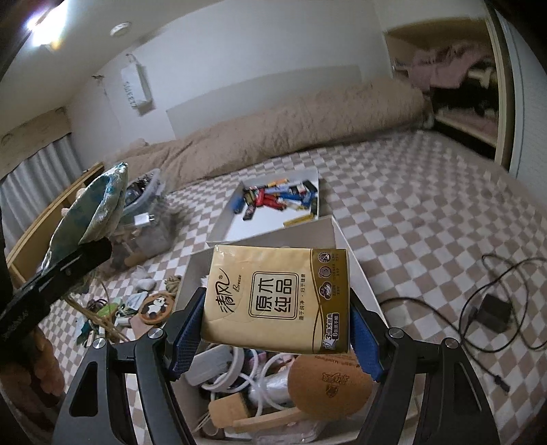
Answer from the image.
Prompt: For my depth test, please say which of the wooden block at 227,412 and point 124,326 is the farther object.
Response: point 124,326

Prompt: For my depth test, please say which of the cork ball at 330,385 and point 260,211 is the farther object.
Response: point 260,211

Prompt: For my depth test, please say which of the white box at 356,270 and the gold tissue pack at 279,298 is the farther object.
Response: white box

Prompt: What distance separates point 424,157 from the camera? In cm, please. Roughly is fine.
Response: 61

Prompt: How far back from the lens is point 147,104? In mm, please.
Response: 923

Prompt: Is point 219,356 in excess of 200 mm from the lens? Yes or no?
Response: yes

